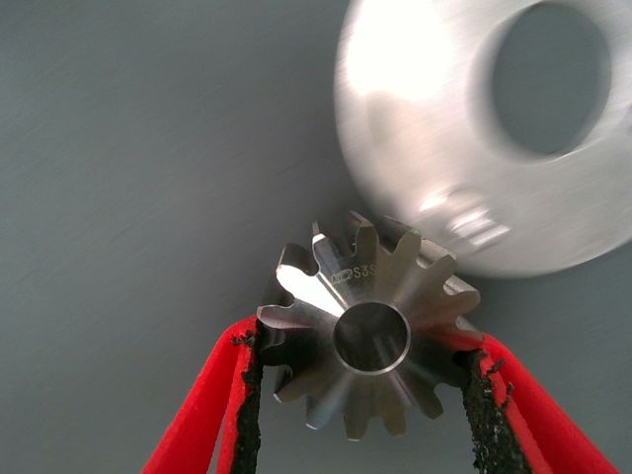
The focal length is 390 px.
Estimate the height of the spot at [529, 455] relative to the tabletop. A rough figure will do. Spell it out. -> Nine centimetres.
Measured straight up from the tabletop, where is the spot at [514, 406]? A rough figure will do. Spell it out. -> Eight centimetres.
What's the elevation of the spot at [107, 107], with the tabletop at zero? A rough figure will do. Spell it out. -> Zero centimetres.
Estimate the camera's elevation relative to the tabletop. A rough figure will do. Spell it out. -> Fourteen centimetres.
